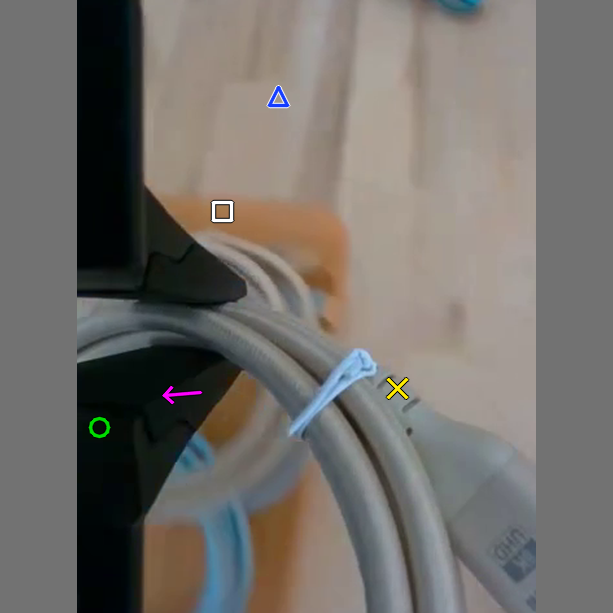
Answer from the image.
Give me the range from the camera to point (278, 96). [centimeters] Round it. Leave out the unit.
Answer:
29
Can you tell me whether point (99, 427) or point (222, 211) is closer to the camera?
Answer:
point (99, 427)
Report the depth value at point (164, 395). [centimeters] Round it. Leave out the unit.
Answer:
7
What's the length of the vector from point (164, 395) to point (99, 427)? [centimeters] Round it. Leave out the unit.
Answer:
1
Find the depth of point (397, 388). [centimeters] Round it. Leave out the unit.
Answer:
9
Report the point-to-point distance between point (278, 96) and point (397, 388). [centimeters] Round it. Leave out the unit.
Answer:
26
